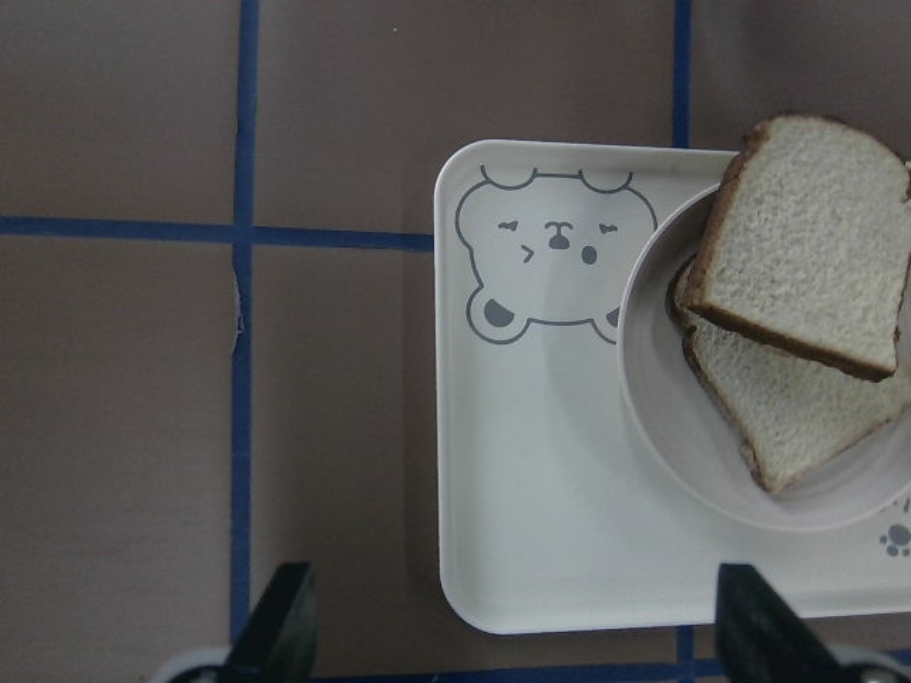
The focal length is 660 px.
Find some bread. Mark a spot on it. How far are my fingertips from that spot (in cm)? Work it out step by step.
Where the fingertips would meet: pixel (510, 580), depth ≈ 16.0 cm
Bread: pixel (802, 262), depth ≈ 31.6 cm
Forward = object depth - fingertip depth = 31.6 - 16.0 = 15.6 cm
Right of the fingertips ≈ 15.2 cm
Down from the fingertips ≈ -9.7 cm
Total distance = √(forward² + right² + down²) = √(15.6² + 15.2² + (-9.7)²) = 23.8 cm
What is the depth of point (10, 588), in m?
0.331
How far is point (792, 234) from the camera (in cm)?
31.7
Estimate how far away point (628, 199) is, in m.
0.379
